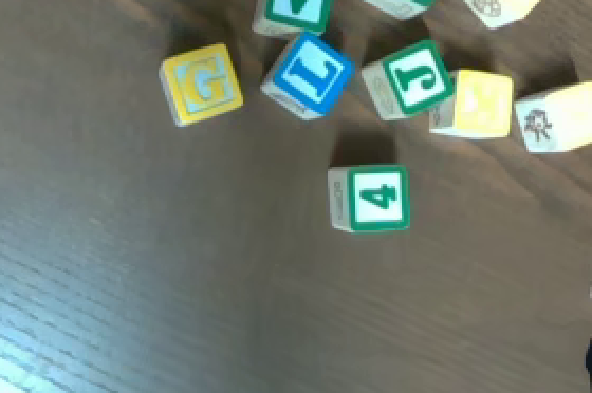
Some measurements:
Operator: To crop away whatever lies beyond the yellow cube located at [470, 115], on the side opposite the blue-lettered cube located at [309, 75], which edge of the image would you trim, right or left?
Robot: right
Operator: Would 'it's to the left of the yellow cube located at [470, 115]' be a correct hint for locating the blue-lettered cube located at [309, 75] in this photo?
Robot: yes
